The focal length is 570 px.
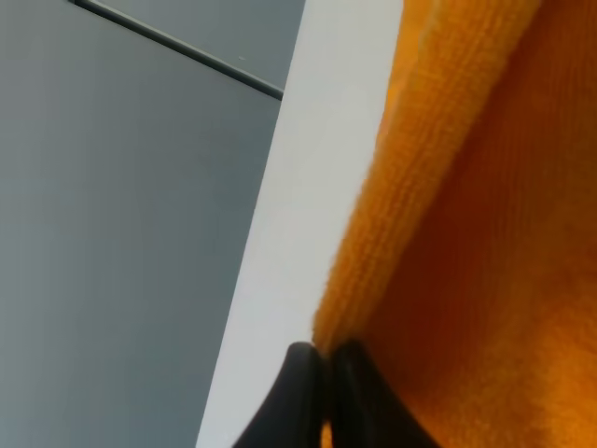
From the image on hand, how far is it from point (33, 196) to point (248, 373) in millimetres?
254

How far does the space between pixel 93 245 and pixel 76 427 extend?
156mm

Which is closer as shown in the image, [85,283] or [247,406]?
[247,406]

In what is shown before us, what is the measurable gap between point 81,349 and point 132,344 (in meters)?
0.041

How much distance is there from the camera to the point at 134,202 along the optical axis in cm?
47.3

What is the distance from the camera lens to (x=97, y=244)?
1.535ft

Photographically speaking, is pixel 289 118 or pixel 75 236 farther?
pixel 75 236

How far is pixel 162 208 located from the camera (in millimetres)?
485

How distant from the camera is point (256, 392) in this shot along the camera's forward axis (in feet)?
0.999

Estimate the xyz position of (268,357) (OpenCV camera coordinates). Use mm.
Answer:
(-16, 73, 303)

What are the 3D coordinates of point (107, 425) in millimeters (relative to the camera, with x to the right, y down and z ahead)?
(-165, 177, 499)

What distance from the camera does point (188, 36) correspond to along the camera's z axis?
0.465 meters

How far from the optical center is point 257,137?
20.34 inches

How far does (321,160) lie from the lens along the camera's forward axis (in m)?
0.295

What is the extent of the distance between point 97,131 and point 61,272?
118mm

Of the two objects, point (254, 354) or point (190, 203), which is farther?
point (190, 203)

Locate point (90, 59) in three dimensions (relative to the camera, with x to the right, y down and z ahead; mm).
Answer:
(-163, -128, 452)

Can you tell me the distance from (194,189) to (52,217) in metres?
0.115

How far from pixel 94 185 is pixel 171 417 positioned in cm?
23.0

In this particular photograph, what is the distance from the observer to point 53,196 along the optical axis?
18.06 inches

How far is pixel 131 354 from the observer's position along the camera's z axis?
49.3cm
